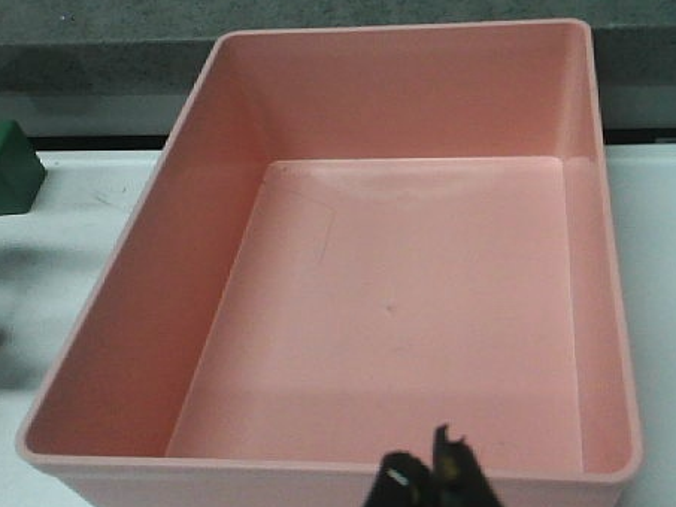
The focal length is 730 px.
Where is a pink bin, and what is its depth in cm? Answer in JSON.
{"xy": [366, 255], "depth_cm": 47.7}
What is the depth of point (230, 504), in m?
0.302
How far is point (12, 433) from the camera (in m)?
0.414
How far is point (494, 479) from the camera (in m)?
0.262
